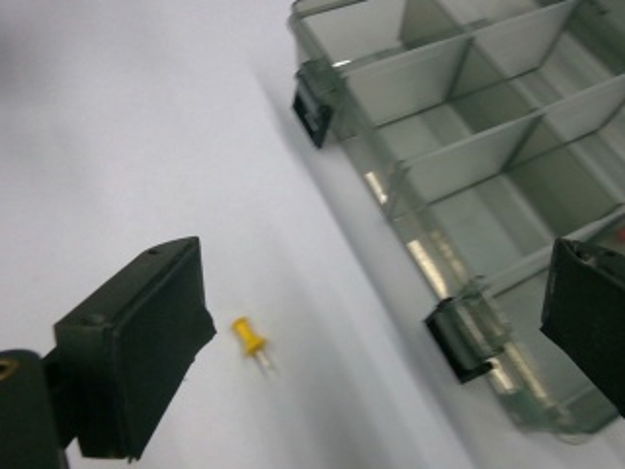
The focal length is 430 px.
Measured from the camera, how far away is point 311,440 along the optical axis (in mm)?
148

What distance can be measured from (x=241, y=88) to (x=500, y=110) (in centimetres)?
12.7

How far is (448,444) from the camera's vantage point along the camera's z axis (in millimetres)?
146

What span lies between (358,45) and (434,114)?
0.176 ft

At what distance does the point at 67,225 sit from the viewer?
0.612 ft

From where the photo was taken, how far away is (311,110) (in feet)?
0.609

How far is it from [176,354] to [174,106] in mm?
164

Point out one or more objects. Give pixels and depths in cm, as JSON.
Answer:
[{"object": "pin", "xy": [252, 344], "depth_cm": 15.8}]

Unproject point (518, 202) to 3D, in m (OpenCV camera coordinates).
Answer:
(0.094, -0.015, 0.187)

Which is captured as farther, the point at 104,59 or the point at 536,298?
the point at 104,59

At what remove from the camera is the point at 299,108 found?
0.203 metres

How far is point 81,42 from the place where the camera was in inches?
9.30

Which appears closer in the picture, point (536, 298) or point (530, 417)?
point (530, 417)

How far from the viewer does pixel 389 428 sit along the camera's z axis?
0.488 ft

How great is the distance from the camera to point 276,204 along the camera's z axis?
0.623 ft

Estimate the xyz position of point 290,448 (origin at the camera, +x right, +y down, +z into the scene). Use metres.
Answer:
(-0.008, 0.074, 0.147)

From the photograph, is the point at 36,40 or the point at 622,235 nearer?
the point at 622,235

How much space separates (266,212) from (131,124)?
0.274 ft
